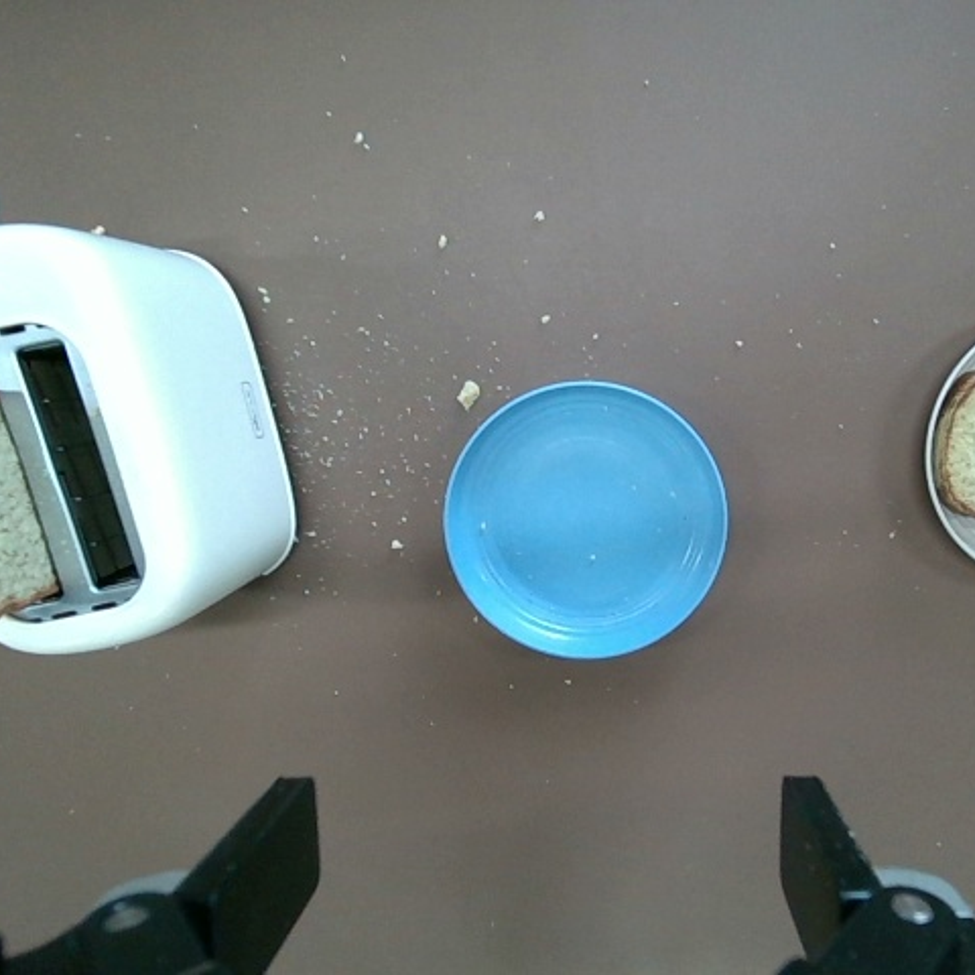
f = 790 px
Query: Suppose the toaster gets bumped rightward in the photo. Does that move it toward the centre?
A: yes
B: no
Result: A: yes
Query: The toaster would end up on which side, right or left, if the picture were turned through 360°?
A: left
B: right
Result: A: left
